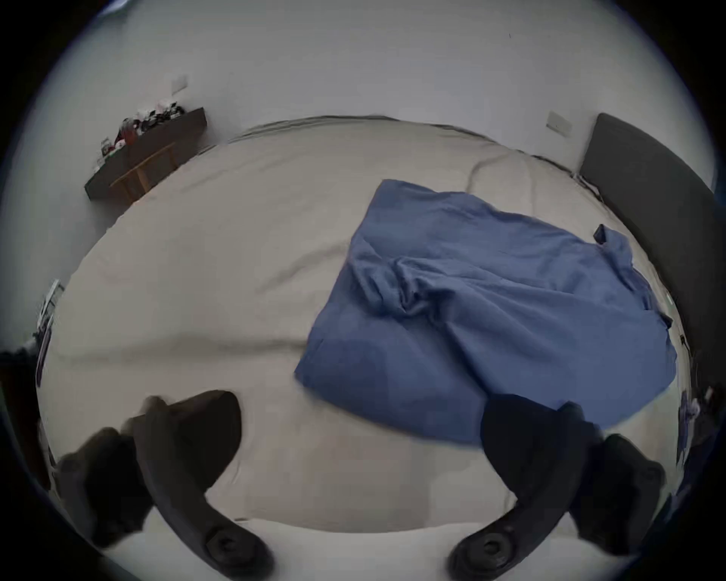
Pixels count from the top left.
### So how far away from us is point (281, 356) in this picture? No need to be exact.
5 inches

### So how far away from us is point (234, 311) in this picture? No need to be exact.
6 inches

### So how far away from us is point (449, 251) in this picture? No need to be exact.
8 inches

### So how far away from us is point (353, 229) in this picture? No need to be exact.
9 inches

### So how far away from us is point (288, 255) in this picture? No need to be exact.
7 inches

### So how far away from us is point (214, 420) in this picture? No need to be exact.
2 inches

